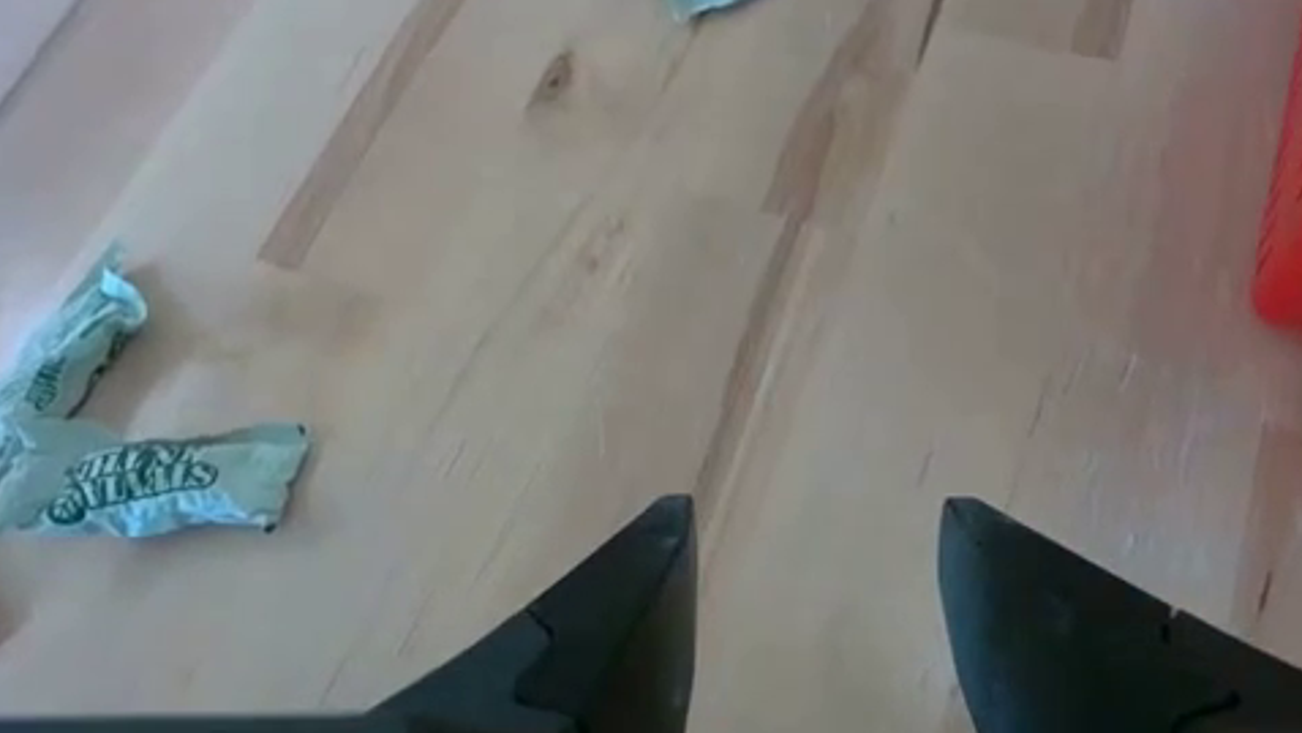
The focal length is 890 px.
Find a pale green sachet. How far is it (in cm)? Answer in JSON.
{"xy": [88, 483], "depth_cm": 17.2}
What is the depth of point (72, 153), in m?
0.217
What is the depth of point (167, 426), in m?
0.186
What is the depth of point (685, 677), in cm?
9.3
